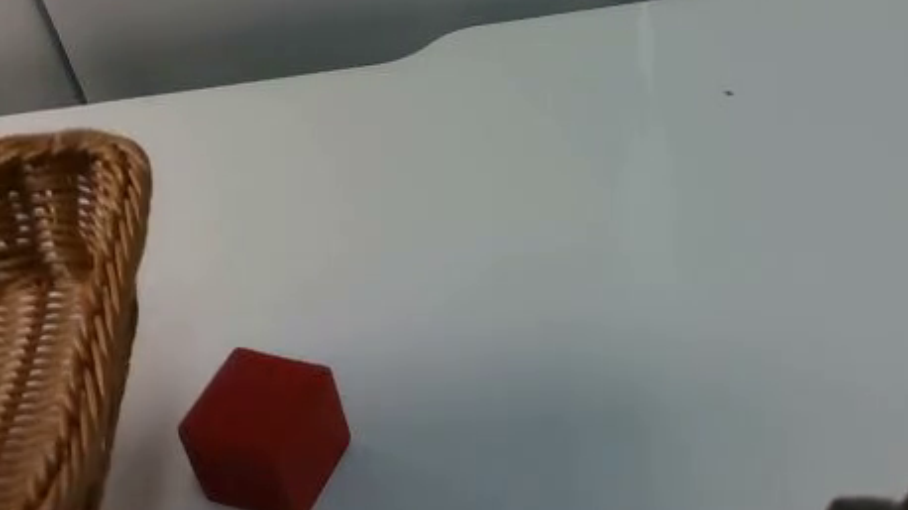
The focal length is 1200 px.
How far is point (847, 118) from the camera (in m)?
0.67
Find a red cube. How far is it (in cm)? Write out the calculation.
Position in the image: (266, 437)
Edges: (188, 411), (341, 453)
Span in pixels = √((341 − 188)² + (453 − 411)²) = 159 px
Actual span ≈ 7.0 cm
Distance = focal length × actual span ÷ span in pixels = 1200 × 7.0 ÷ 159 = 52.8 cm
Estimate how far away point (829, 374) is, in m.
0.53
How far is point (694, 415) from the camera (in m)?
0.53
